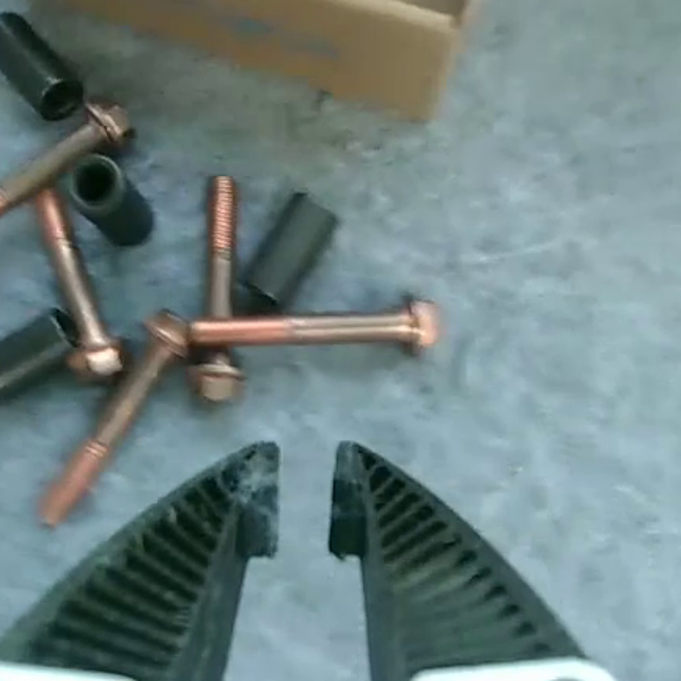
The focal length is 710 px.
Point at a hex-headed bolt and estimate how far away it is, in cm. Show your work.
Location: (414, 326)
Endpoints: (197, 320), (439, 327)
Span in pixels = √((439 − 197)² + (327 − 320)²) = 242 px
True span ≈ 7.3 cm
Distance = focal length × true span ÷ span in pixels = 710 × 7.3 ÷ 242 = 21.4 cm
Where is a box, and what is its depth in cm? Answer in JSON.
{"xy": [365, 24], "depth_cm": 19.7}
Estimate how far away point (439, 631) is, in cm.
8.4
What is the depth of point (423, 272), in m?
0.228
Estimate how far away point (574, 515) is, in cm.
21.2
